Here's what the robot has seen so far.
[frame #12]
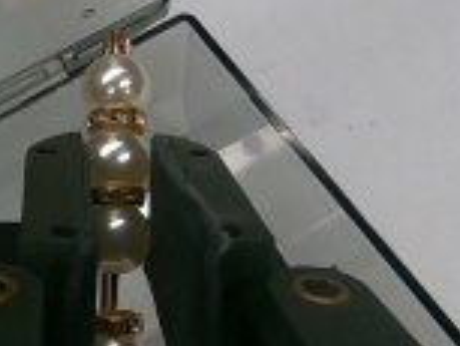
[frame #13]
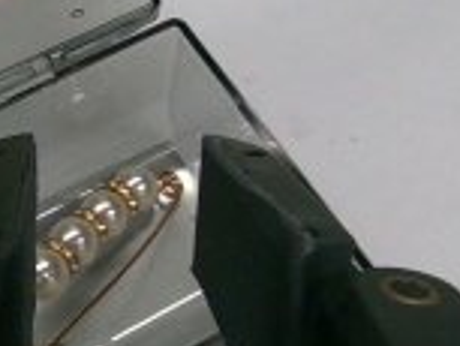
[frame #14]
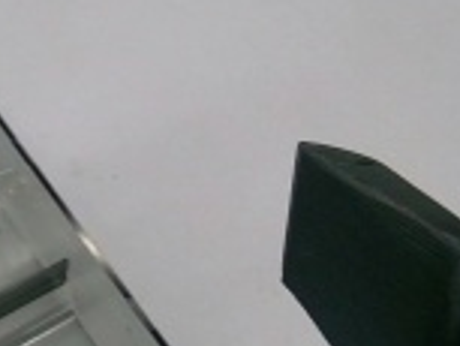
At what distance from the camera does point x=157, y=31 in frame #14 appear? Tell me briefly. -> The camera is separated from point x=157, y=31 in frame #14 by 295mm.
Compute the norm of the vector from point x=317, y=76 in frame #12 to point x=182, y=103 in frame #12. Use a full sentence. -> The distance from point x=317, y=76 in frame #12 to point x=182, y=103 in frame #12 is 43mm.
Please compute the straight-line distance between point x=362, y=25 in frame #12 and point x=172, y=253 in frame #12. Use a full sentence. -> The distance of point x=362, y=25 in frame #12 from point x=172, y=253 in frame #12 is about 130mm.
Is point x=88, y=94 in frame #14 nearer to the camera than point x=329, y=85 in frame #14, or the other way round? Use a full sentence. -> Of point x=329, y=85 in frame #14 and point x=88, y=94 in frame #14, the shallower in depth is point x=88, y=94 in frame #14.
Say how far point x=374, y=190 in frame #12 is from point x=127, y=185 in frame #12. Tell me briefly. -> Point x=374, y=190 in frame #12 and point x=127, y=185 in frame #12 are 93mm apart.
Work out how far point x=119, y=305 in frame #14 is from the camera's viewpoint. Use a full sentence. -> In camera coordinates, point x=119, y=305 in frame #14 has a depth of 178mm.
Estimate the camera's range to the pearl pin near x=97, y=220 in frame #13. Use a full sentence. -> The pearl pin near x=97, y=220 in frame #13 is at a depth of 156mm.
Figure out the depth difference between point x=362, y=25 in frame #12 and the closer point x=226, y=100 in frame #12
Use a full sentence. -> Measured from the camera, point x=362, y=25 in frame #12 sits behind point x=226, y=100 in frame #12 by 53mm.
